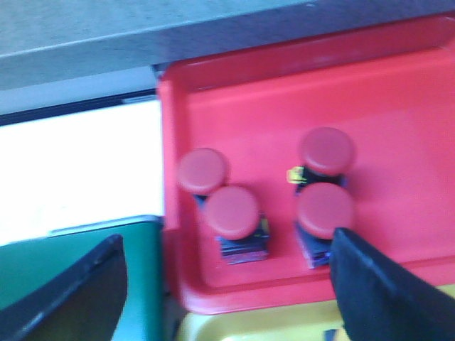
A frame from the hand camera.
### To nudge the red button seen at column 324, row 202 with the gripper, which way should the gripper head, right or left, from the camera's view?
Right.

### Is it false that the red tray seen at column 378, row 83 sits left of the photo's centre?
Yes.

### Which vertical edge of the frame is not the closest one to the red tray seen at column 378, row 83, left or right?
Left.

